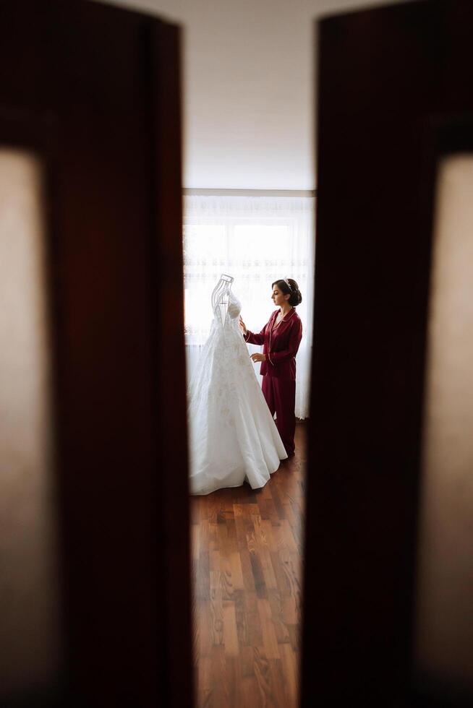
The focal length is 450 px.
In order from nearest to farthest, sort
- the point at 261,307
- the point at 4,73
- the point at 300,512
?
the point at 4,73 → the point at 300,512 → the point at 261,307

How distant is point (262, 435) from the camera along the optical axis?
3619 millimetres

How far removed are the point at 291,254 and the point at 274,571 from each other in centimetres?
357

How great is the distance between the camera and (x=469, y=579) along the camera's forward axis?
95 cm

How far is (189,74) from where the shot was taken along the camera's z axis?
2127 mm

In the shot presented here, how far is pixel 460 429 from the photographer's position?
90 cm

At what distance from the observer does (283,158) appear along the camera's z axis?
3.63m

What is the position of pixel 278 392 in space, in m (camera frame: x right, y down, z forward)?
(0.37, 0.34, 4.02)

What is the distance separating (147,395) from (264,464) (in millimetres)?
2726

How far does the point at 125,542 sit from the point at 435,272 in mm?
809

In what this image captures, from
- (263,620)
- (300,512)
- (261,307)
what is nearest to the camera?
(263,620)

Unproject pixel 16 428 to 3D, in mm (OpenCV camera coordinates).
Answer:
(-410, 139, 845)

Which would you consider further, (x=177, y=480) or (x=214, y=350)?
(x=214, y=350)

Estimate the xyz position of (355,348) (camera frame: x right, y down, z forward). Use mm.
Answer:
(231, -11, 883)

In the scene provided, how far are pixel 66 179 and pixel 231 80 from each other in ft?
5.74

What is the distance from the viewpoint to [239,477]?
11.2ft

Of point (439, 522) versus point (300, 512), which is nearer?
point (439, 522)

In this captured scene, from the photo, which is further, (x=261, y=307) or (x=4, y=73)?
(x=261, y=307)

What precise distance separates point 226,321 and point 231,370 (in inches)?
15.3

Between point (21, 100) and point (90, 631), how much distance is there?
39.5 inches

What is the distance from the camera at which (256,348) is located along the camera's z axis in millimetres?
5715

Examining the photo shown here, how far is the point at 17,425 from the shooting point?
0.84 meters

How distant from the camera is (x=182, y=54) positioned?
0.85 meters
